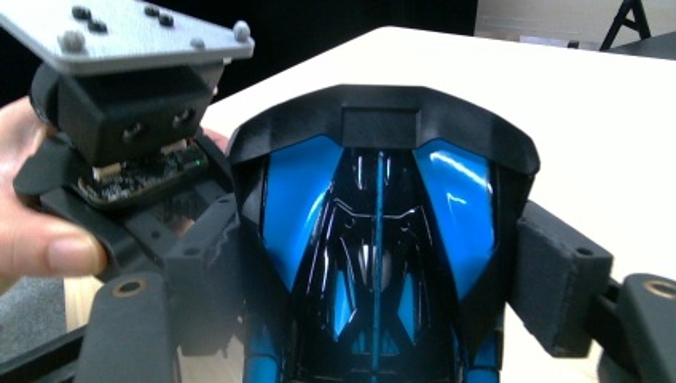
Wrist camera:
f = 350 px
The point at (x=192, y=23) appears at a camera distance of eleven centimetres.
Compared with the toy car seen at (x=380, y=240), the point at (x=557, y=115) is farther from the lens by twenty-six centimetres.
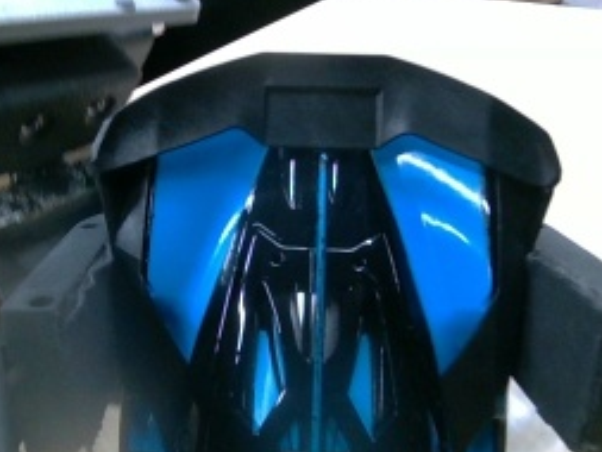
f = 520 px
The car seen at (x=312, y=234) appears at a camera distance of seven centimetres.
